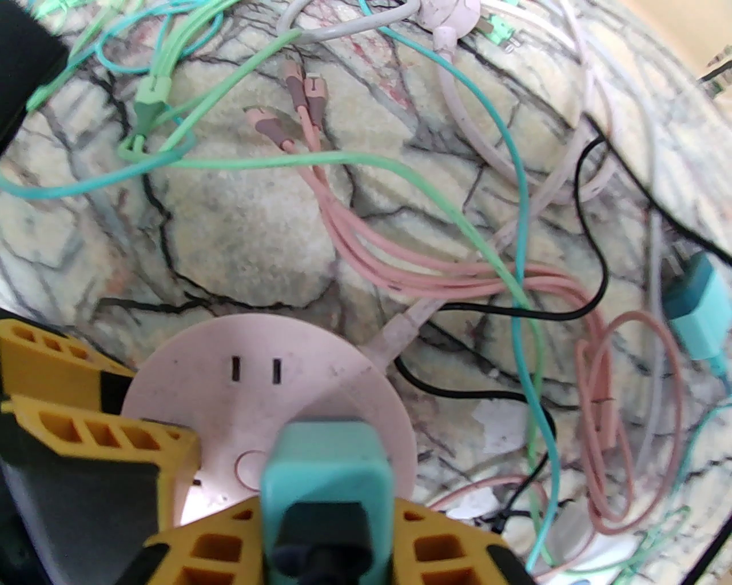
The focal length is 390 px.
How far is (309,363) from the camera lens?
0.366 ft

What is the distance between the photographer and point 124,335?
0.142m

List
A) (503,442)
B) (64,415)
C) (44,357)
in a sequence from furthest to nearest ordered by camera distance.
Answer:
(503,442) → (44,357) → (64,415)

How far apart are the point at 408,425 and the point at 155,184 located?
5.37 inches

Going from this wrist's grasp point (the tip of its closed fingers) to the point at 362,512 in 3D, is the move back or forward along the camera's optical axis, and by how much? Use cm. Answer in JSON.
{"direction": "back", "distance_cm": 3.0}

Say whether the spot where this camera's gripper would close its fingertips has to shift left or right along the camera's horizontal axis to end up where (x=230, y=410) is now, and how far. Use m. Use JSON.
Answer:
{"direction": "left", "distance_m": 0.032}

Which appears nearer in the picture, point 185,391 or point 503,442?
point 185,391

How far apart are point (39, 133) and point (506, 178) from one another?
0.804ft

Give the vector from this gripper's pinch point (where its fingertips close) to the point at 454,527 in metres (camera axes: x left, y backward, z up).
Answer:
(-0.024, 0.024, 0.000)

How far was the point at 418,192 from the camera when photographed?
0.147m

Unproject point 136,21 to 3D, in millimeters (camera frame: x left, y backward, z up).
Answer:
(115, -158, 164)

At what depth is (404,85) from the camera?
0.497ft

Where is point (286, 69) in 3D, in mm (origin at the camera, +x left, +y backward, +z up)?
(20, -151, 103)

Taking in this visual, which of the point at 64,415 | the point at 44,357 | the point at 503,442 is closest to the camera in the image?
the point at 64,415

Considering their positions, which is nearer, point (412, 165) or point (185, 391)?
point (185, 391)

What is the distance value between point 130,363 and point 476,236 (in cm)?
14.3

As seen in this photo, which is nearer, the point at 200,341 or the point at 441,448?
the point at 200,341

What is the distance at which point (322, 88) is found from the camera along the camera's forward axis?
0.494 ft

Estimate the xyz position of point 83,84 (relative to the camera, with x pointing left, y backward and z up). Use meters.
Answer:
(0.138, -0.154, 0.120)

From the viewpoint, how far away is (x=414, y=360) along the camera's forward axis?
0.462 feet

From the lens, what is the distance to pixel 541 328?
141 millimetres

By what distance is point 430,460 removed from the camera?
0.450 feet

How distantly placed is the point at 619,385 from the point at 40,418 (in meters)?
0.217

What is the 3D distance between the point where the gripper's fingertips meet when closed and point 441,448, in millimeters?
64

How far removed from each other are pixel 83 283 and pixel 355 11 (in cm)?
18.8

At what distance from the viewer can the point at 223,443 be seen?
0.360 feet

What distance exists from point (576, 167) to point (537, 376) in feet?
0.332
